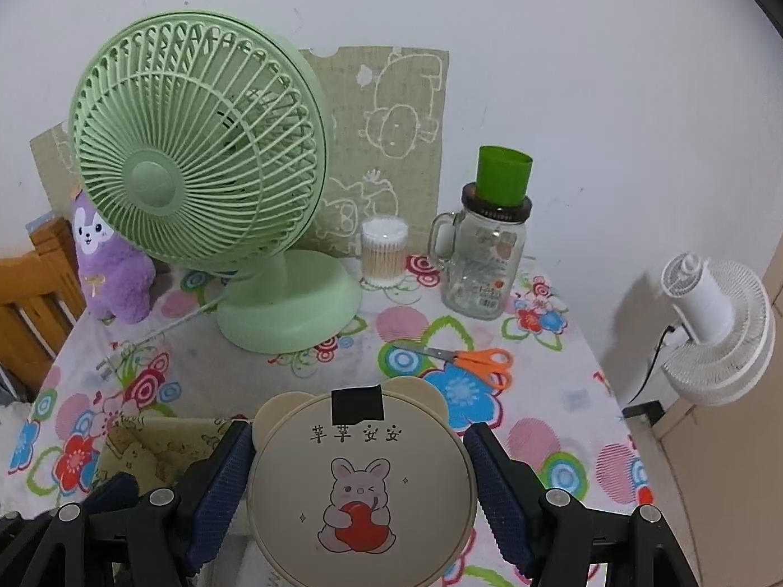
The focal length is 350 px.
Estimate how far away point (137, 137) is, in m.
0.15
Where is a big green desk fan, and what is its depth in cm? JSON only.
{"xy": [206, 178], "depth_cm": 17.7}
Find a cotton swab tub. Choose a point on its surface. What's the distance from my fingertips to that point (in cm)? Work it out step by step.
Where the fingertips would meet: at (363, 433), depth ≈ 12.9 cm
Cotton swab tub: at (383, 250), depth ≈ 38.9 cm
Ahead = object depth − fingertip depth = 38.9 − 12.9 = 26.0 cm
Right of the fingertips ≈ 2.6 cm
Down from the fingertips ≈ -13.7 cm
Total distance = √(ahead² + right² + down²) = √(26.0² + 2.6² + (-13.7)²) = 29.5 cm
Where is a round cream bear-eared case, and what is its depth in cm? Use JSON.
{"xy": [359, 501], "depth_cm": 9.9}
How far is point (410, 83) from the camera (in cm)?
31.6
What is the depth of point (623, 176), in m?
0.38
